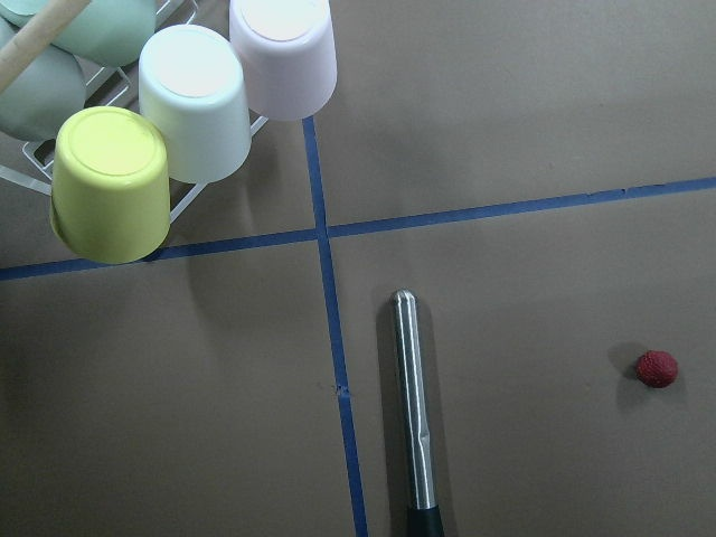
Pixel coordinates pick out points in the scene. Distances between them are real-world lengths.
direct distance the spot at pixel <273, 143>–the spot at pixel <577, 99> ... 0.269 m
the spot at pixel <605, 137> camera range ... 0.454 m
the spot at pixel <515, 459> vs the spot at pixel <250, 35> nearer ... The spot at pixel <250, 35>
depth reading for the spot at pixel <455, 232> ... 0.445 m
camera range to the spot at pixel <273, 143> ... 0.446 m
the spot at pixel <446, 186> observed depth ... 0.447 m
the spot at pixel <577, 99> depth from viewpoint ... 0.456 m
